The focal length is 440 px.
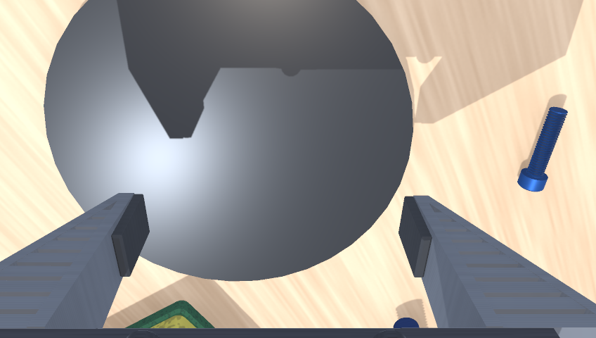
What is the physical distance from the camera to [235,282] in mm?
160

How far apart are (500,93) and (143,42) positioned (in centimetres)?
10.0

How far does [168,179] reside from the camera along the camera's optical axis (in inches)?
5.21

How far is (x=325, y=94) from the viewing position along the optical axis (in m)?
0.121

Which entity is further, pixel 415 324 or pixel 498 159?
pixel 415 324

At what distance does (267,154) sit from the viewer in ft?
0.426

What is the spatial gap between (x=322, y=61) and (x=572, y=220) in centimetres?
10.6

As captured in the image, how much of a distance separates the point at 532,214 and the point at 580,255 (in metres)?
0.030

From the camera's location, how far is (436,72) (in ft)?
0.407

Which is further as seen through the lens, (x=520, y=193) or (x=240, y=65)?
(x=520, y=193)

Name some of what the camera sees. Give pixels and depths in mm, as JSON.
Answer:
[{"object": "bolt", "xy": [542, 151], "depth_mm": 132}, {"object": "coaster", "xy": [232, 127], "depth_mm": 125}]

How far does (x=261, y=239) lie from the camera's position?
145 mm

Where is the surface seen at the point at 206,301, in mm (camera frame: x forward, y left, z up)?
(164, 34, -49)

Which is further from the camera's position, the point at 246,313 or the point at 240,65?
the point at 246,313

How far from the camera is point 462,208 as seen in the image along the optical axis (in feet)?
0.486

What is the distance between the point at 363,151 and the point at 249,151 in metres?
0.034

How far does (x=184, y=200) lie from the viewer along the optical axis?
136mm

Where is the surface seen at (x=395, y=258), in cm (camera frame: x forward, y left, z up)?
(15.8, -3.5, -3.2)
